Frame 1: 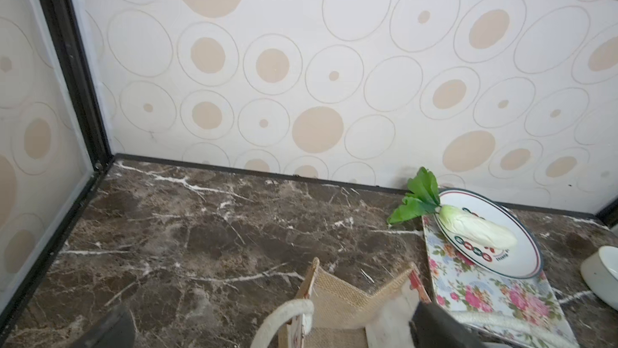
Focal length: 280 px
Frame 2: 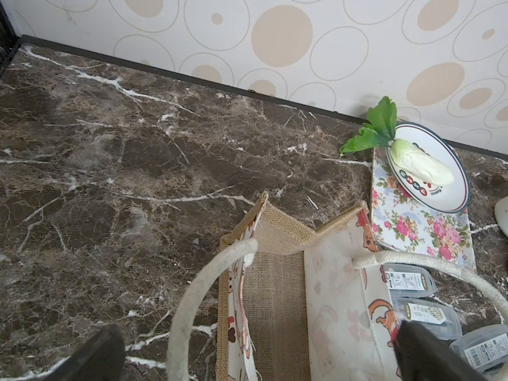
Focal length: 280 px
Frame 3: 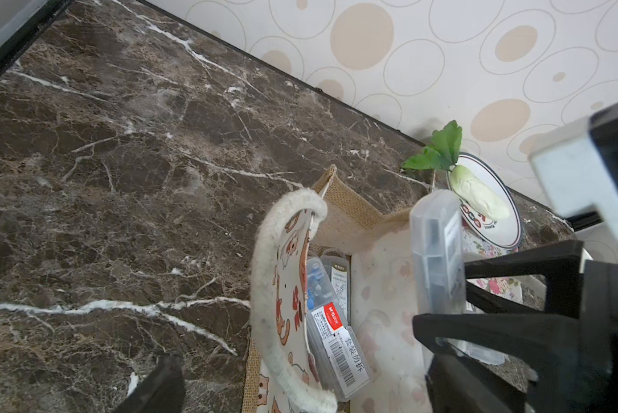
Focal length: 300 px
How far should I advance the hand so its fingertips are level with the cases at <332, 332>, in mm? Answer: 148
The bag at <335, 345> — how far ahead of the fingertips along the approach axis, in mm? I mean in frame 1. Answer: 167
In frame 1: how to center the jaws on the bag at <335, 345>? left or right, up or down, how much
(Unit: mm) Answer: right: 83 and down: 284
